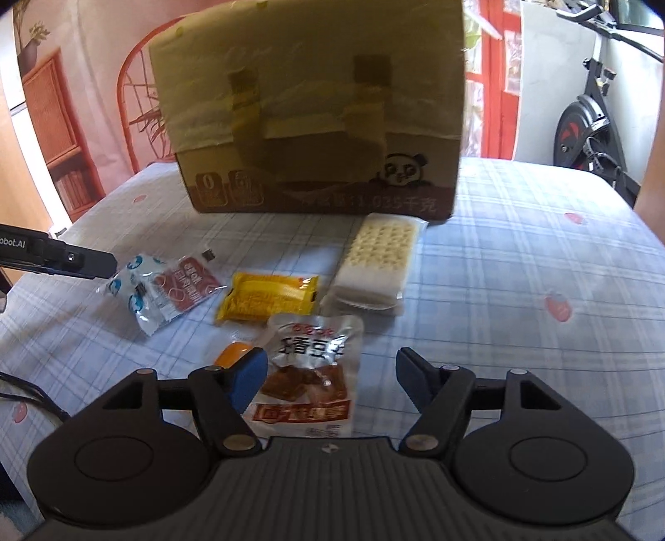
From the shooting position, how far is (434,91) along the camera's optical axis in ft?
0.65

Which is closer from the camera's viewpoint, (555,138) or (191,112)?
(191,112)

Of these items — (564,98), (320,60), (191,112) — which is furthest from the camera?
(564,98)

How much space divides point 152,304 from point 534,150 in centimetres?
170.1

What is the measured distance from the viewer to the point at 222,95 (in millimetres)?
235

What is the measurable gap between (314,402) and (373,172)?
19.4cm

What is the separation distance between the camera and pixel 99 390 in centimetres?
17.1

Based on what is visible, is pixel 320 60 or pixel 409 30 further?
pixel 320 60

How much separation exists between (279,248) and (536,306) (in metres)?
0.21

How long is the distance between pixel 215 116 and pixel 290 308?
0.19 meters

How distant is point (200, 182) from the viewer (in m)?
0.31

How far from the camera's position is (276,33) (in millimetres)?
188

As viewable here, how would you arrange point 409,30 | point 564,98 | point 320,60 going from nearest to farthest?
1. point 409,30
2. point 320,60
3. point 564,98

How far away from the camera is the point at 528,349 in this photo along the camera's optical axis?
162 millimetres

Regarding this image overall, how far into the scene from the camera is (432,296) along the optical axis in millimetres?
208

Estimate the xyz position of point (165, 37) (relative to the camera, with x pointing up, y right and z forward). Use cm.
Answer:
(22.6, -15.6, 19.9)

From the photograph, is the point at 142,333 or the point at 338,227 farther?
the point at 338,227

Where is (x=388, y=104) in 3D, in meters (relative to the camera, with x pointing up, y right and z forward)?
(0.132, 0.046, 0.213)

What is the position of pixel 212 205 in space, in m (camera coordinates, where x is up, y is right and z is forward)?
(0.078, -0.132, 0.329)

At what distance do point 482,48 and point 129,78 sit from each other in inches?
28.90

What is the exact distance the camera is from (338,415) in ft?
0.45

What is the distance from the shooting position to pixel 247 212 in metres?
0.32

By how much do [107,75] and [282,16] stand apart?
575mm
